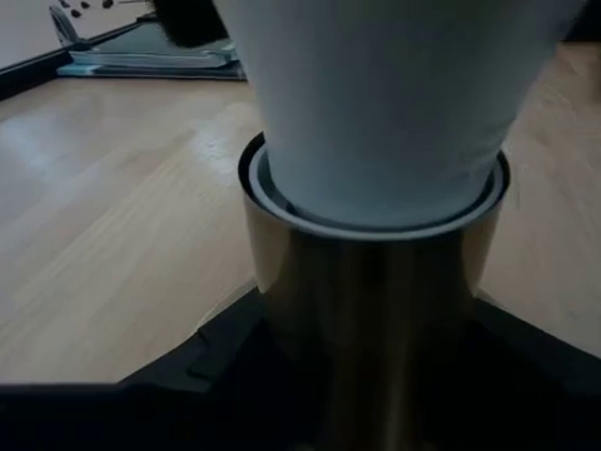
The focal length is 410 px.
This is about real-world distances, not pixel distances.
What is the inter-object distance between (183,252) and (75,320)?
0.046m

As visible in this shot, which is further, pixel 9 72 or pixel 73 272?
pixel 9 72

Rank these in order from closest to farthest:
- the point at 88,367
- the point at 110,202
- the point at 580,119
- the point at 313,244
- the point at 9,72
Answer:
the point at 313,244 < the point at 88,367 < the point at 110,202 < the point at 580,119 < the point at 9,72

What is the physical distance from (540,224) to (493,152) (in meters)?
0.133

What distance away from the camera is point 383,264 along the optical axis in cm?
5.8

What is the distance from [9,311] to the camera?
15.1cm

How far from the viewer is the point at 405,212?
0.057 metres

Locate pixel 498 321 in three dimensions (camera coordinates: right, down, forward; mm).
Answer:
(39, 19, 77)

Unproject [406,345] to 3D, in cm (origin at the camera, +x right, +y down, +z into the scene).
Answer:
(1.8, 2.0, 6.8)

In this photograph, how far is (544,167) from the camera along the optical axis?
206mm

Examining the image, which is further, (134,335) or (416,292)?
(134,335)

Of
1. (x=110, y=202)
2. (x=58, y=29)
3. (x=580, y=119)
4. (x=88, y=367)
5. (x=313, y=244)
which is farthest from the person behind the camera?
(x=58, y=29)

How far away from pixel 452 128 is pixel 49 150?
0.284 m

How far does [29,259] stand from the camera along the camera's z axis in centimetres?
17.5

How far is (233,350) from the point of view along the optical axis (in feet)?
0.223

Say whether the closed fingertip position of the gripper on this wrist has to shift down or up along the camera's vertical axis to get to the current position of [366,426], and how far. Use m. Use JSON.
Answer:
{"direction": "down", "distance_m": 0.021}

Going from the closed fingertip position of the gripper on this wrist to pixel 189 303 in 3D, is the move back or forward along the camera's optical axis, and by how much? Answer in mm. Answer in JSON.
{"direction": "forward", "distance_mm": 38}

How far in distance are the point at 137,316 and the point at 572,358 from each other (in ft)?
0.426

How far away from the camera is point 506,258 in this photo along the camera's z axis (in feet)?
0.503

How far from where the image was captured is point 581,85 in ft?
0.982

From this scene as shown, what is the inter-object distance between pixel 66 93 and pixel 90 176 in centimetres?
18.0

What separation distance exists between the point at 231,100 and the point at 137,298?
0.211 metres

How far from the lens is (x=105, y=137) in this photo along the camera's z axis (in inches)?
10.92

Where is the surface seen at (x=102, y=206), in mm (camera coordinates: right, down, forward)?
(-98, -10, 205)

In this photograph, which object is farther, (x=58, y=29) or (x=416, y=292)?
(x=58, y=29)

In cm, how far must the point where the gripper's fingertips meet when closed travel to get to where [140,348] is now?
7.3

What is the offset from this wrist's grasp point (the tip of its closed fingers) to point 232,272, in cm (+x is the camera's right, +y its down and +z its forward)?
(-4.1, -0.2, 5.0)
